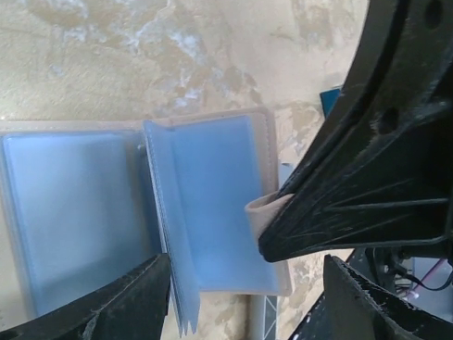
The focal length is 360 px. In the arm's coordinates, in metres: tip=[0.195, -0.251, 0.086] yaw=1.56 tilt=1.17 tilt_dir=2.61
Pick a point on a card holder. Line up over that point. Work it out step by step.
Card holder: pixel (74, 211)
Spot straight below the gripper: (192, 259)
Error right in the picture ~ -0.038 m
Error up in the picture ~ 0.023 m
Picture right, in the arm's axes = (cos(yaw), sin(yaw)) = (cos(1.56), sin(1.56)) = (0.011, 1.000)
Picture up, in the arm's axes = (-sin(yaw), cos(yaw)) = (-1.000, 0.011)
Move = error right * picture right + error up * picture up = -0.038 * (0.011, 1.000) + 0.023 * (-1.000, 0.011) = (-0.023, -0.038) m
Goal = tip + move = (0.195, -0.251) + (-0.023, -0.038) = (0.172, -0.289) m
Length of the move = sqrt((-0.023)**2 + (-0.038)**2) = 0.044 m
Lined up before the move (within 0.02 m)? 0.044 >= 0.02, so no
